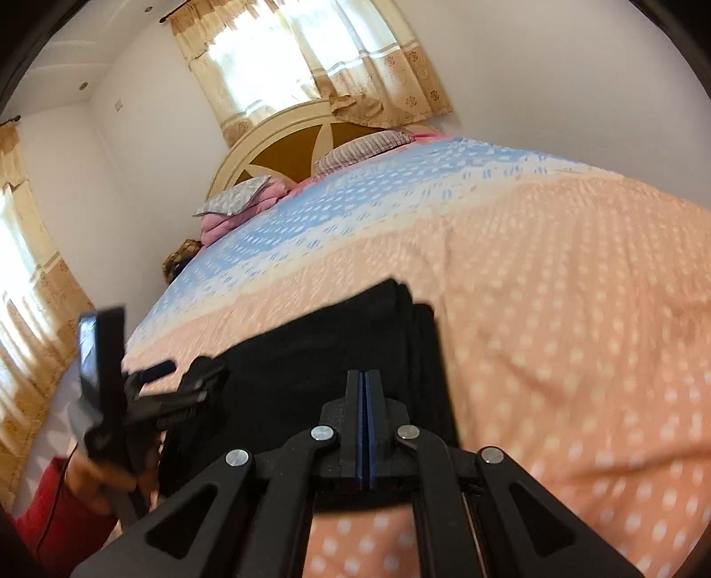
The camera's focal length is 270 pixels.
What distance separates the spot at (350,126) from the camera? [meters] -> 1.55 m.
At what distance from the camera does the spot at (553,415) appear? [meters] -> 0.13 m.
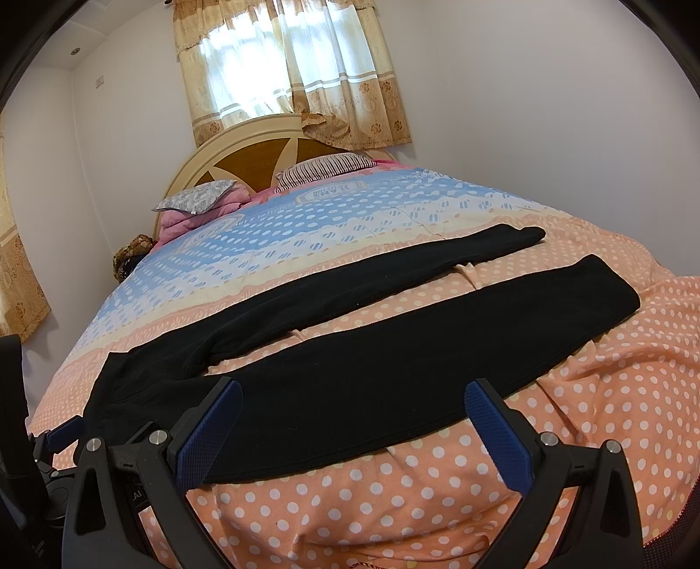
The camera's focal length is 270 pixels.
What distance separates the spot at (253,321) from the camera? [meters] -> 0.39 m.
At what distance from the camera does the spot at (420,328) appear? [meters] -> 0.31 m.
